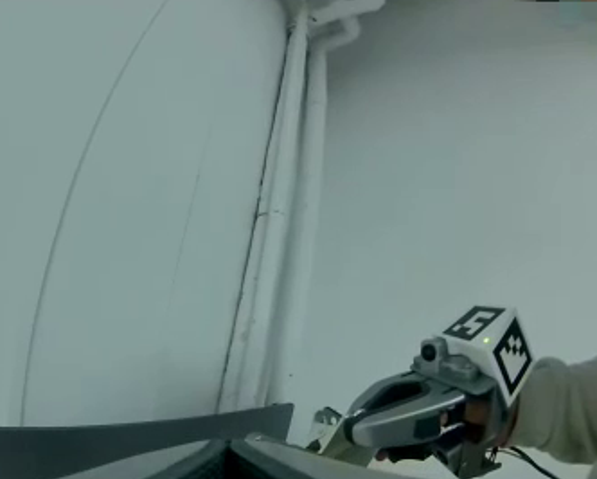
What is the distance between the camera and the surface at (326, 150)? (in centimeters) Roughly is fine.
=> 139 cm
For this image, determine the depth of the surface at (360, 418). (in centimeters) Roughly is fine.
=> 20 cm
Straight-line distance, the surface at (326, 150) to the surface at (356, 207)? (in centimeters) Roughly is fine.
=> 36 cm
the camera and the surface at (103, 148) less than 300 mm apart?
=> nope
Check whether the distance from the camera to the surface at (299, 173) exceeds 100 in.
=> nope
